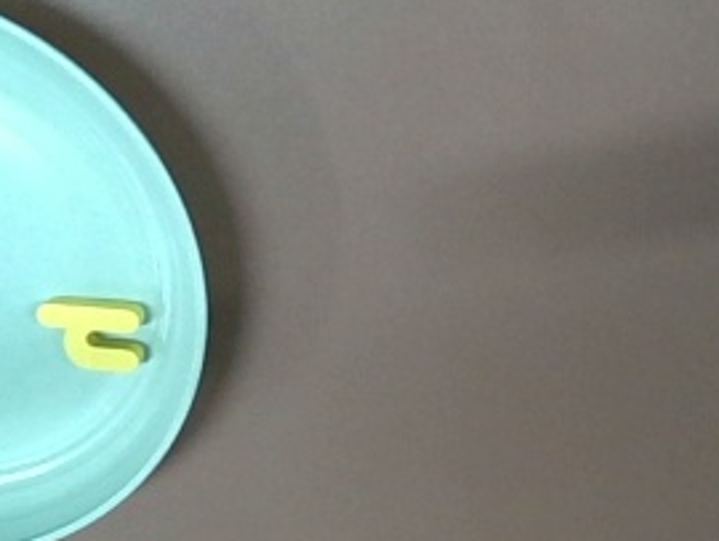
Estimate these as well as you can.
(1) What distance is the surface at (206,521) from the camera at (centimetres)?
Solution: 40.4 centimetres.
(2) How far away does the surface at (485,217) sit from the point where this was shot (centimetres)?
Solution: 35.4 centimetres.
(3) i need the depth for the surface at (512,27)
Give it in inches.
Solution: 13.0 inches.
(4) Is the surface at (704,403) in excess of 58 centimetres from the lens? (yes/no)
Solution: No.
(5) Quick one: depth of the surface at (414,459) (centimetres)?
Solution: 38.8 centimetres.
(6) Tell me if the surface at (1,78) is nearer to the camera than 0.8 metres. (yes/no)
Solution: Yes.
